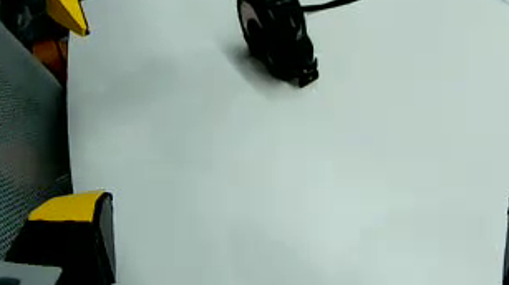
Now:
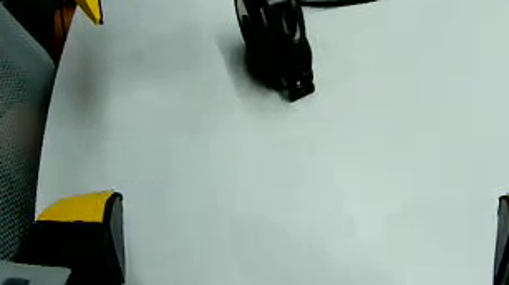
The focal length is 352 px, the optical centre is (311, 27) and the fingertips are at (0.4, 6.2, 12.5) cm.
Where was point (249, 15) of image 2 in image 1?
[257, 18]
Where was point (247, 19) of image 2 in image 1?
[255, 21]
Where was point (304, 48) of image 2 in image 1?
[306, 43]
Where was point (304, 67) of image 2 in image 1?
[308, 57]
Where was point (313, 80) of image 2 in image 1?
[317, 68]
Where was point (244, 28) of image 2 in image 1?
[248, 33]
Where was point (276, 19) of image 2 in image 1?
[283, 17]
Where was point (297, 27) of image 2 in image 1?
[300, 25]
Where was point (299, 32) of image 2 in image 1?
[301, 29]
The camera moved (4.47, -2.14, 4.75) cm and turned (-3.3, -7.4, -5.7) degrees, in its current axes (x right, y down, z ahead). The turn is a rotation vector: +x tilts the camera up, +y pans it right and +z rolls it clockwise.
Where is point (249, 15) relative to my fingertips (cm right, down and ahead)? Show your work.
Same point in image 1: (257, 18)
Lens distortion: small
Corrected for the turn = (257, 18) rotated by (3.3, 7.4, 5.7) degrees = (305, -5)
Parallax in x = 305 - 249 = 56 px
Pixels from centre = 305 - 311 = -6 px
Depth = (focal length · move right - pixels from centre · move ahead) / parallax = (352 · 4.47 - (-6) · 4.75) / 56 = (1573.44 - (-28.5)) / 56 = 1601.94 / 56 = 28.6 cm
Right of the camera = (x - centre x) · depth / focal length = (249 - 311) · 28.6 / 352 = -5.0 cm
Down from the camera = (y - centre y) · depth / focal length = (15 - 27) · 28.6 / 352 = -1.0 cm
Offset = (right, down, depth) - fingertips = (-5.0, -1.0, 28.6) - (0.4, 6.2, 12.5) = (-5.4, -7.2, 16.1) cm
Would the fingertips close on that exact spot? no
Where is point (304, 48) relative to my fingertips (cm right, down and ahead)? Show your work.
Same point in image 1: (306, 43)
Lens distortion: small
Corrected for the turn = (306, 43) rotated by (3.3, 7.4, 5.7) degrees = (351, 24)
Parallax in x = 351 - 304 = 47 px
Pixels from centre = 351 - 311 = 40 px
Depth = (focal length · move right - pixels from centre · move ahead) / parallax = (352 · 4.47 - 40 · 4.75) / 47 = (1573.44 - 190) / 47 = 1383.44 / 47 = 29.4 cm
Right of the camera = (x - centre x) · depth / focal length = (304 - 311) · 29.4 / 352 = -0.6 cm
Down from the camera = (y - centre y) · depth / focal length = (48 - 27) · 29.4 / 352 = 1.8 cm
Offset = (right, down, depth) - fingertips = (-0.6, 1.8, 29.4) - (0.4, 6.2, 12.5) = (-1.0, -4.4, 16.9) cm
Would the fingertips close on that exact spot? no
